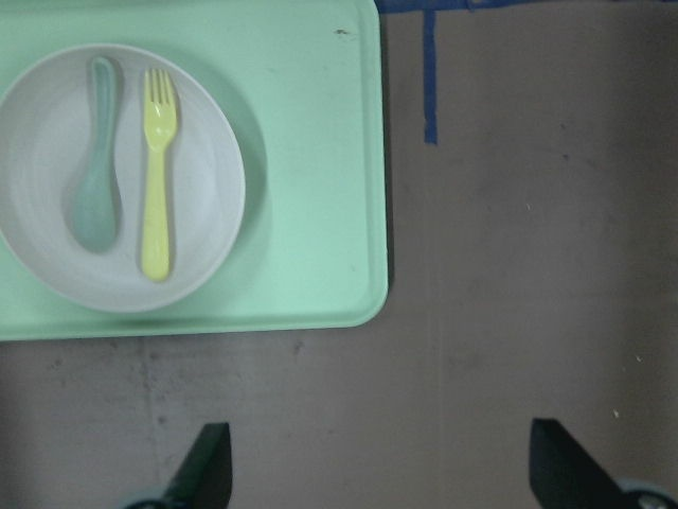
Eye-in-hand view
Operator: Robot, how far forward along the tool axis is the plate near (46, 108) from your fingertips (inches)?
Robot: 9.1 inches
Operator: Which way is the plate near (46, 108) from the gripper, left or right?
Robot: left
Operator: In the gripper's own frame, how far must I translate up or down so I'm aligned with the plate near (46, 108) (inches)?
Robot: 5.8 inches up
